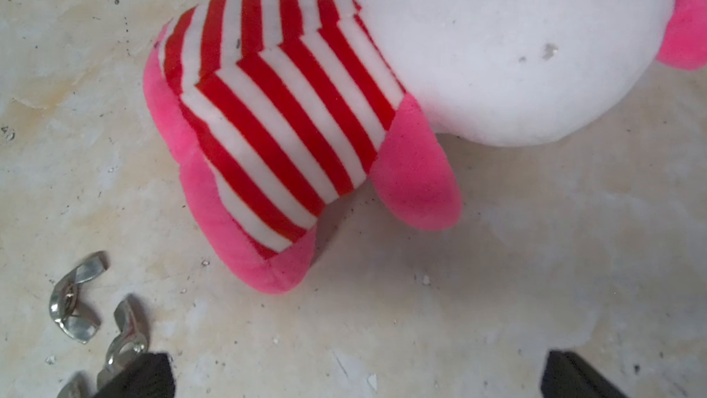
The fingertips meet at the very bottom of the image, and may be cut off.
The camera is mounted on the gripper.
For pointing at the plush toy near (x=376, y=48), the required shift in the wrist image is up.
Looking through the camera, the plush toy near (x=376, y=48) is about 12.7 cm away.
